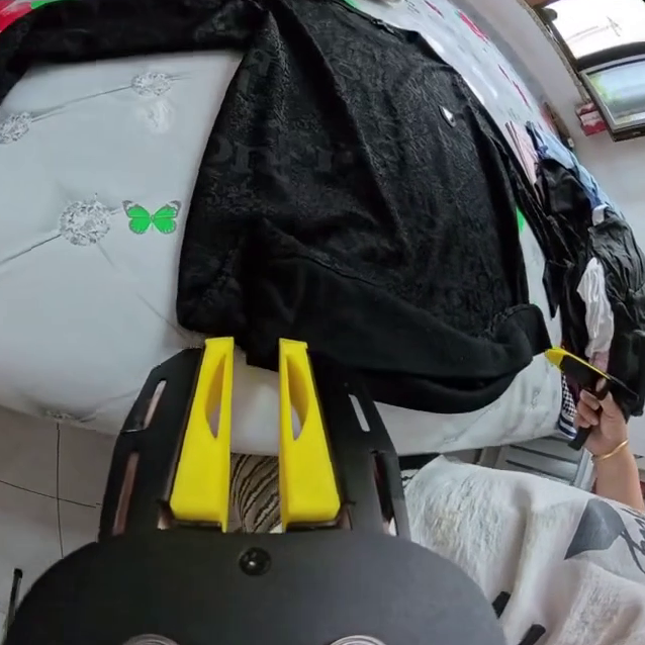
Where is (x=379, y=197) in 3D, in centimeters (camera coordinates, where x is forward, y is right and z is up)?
(27.2, 6.1, 12.4)

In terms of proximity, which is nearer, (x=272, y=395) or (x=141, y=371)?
(x=141, y=371)

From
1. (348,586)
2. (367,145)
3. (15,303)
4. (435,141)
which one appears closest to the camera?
(348,586)

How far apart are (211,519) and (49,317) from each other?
0.17 metres

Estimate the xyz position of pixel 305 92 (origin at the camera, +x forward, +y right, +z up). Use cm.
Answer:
(23.1, -0.4, 22.7)

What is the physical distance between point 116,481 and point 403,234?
0.30 meters

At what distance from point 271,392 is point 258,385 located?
0.01 m

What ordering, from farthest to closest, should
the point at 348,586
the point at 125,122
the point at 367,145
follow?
1. the point at 367,145
2. the point at 125,122
3. the point at 348,586

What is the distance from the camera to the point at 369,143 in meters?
0.27

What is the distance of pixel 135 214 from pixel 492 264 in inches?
17.27

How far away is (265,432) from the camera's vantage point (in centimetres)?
19.8

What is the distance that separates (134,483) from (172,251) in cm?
15.6

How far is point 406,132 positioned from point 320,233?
0.690 feet

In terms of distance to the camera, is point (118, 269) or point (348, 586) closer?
point (348, 586)

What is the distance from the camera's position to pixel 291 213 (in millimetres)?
219

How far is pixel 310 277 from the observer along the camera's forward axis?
0.20 metres

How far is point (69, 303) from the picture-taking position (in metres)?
0.13

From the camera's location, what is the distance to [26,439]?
0.55 metres

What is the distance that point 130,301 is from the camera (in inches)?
5.96

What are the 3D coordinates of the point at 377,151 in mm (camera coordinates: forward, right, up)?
(278, 66, 182)

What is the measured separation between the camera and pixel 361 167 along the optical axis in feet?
0.85

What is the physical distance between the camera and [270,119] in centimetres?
21.0

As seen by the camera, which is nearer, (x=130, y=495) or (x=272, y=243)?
(x=130, y=495)
